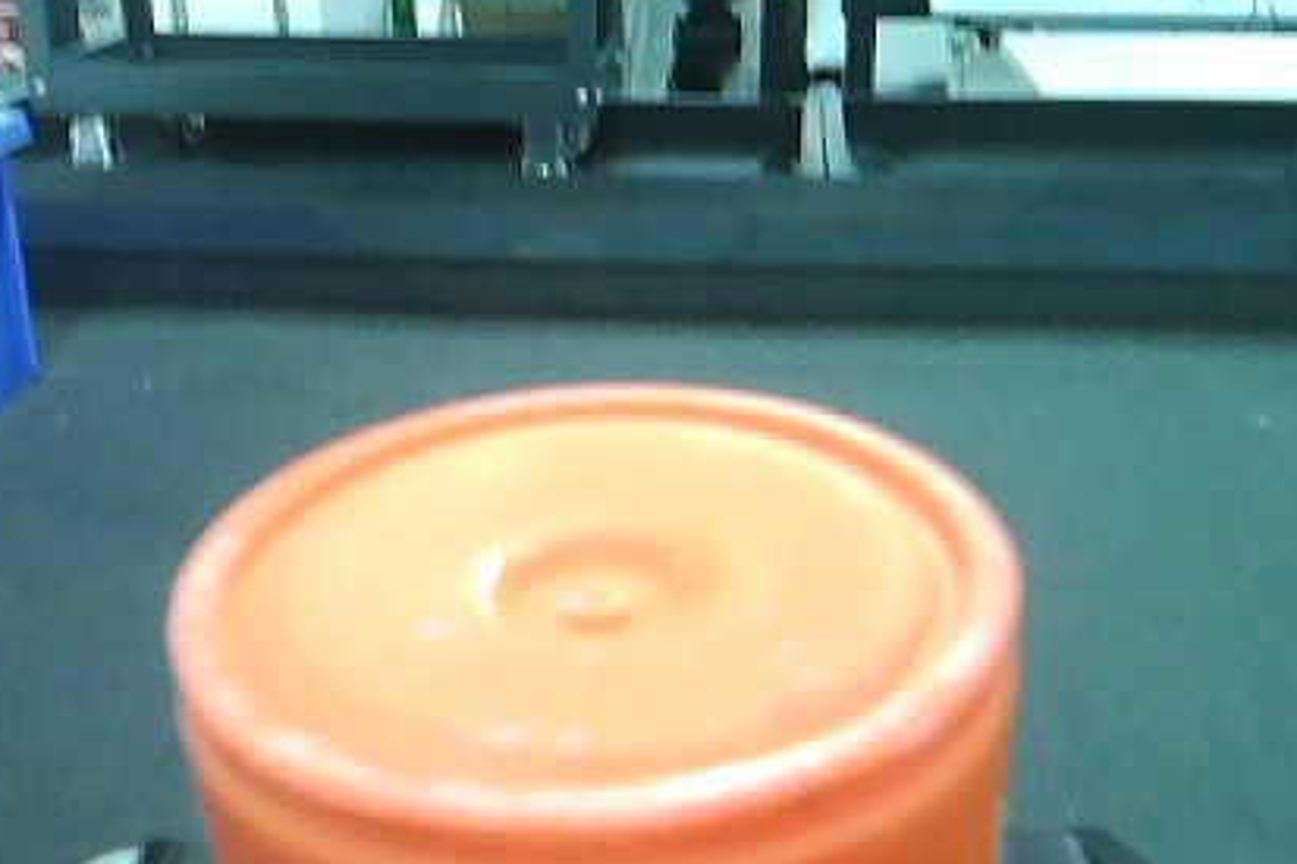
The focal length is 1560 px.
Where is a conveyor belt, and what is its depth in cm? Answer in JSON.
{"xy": [1235, 535], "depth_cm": 80.9}
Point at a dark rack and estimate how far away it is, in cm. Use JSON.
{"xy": [343, 83], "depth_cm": 186.5}
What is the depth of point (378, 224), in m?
1.17
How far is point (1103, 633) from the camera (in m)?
0.72
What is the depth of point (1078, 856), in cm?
10.1
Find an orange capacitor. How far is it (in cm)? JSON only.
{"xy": [601, 818], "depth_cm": 6.6}
